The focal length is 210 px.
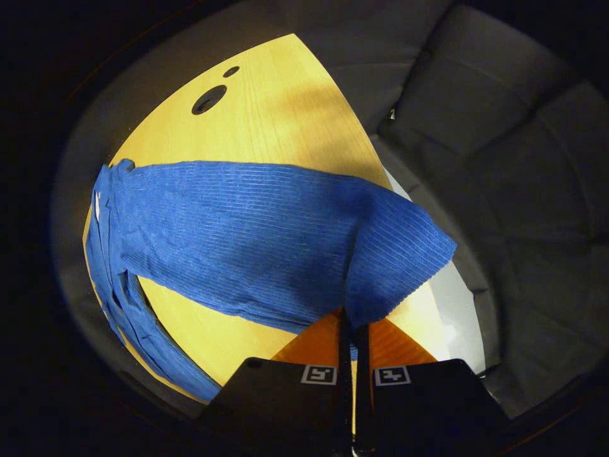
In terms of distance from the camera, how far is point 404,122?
508 millimetres

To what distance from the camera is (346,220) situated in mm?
137

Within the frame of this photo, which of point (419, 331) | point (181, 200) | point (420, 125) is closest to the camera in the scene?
point (419, 331)

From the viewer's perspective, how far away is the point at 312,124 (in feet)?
0.497

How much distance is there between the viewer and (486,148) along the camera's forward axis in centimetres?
29.3

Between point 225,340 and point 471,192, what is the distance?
664mm

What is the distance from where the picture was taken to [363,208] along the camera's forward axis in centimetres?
12.9

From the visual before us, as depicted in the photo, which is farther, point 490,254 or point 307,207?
point 490,254

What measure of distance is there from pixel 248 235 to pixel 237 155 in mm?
81

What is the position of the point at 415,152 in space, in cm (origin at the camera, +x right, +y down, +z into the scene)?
(35.6, -29.4, 55.7)

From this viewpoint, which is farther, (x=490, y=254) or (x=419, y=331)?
(x=490, y=254)

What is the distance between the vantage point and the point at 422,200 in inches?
25.45

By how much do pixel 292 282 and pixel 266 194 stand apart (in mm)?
78

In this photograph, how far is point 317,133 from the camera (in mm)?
151

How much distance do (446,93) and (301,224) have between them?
49.7 cm

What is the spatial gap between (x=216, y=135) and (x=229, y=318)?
0.661 feet

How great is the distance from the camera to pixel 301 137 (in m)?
0.153

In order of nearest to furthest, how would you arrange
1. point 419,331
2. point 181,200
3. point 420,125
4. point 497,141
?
point 419,331 < point 181,200 < point 497,141 < point 420,125

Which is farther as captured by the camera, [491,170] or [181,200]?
[491,170]

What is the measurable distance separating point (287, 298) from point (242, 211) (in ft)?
0.277

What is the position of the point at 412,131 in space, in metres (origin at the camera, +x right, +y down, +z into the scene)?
(0.320, -0.355, 0.502)

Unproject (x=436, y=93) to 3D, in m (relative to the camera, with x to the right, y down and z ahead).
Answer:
(0.295, -0.386, 0.310)

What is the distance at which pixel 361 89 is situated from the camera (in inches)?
16.01
